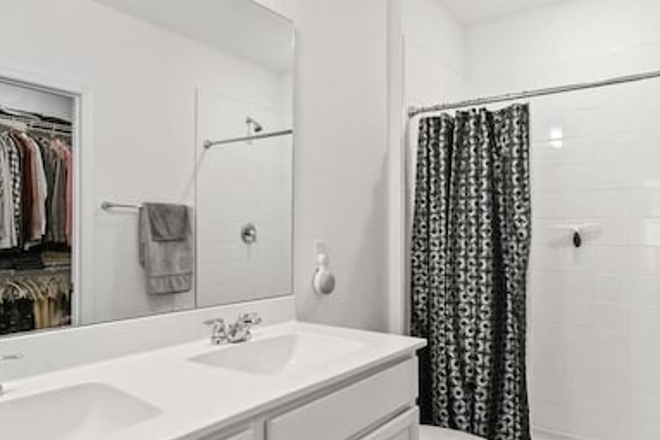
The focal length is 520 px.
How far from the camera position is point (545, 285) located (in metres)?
2.95

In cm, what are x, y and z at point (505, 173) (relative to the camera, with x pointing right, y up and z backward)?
(73, 19, -227)

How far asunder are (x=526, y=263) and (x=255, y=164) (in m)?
1.19

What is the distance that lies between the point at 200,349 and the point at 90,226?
1.48ft

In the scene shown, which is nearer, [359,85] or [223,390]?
[223,390]

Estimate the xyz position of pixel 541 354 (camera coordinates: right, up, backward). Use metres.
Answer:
(1.14, -0.73, -2.94)

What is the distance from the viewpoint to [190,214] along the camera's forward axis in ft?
5.02

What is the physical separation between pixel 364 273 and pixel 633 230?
1420 millimetres

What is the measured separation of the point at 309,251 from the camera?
1990 mm

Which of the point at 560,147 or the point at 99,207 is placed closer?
the point at 99,207

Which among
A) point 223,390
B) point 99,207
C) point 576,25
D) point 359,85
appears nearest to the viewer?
point 223,390

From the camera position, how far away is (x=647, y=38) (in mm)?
2734

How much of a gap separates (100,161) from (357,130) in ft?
4.09

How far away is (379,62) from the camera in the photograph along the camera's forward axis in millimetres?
2456

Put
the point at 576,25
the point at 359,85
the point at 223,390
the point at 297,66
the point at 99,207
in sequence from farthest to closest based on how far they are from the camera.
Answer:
the point at 576,25
the point at 359,85
the point at 297,66
the point at 99,207
the point at 223,390

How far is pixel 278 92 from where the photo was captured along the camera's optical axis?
1840 millimetres

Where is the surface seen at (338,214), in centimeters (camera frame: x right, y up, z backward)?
(3, 2, -216)

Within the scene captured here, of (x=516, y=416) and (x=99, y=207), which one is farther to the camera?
(x=516, y=416)

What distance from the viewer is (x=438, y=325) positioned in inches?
92.6

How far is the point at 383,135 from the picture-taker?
8.15 feet

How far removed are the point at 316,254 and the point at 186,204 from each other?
647 millimetres

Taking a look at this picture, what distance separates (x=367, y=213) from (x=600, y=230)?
129 centimetres

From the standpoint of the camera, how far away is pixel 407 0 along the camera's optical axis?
8.44 ft
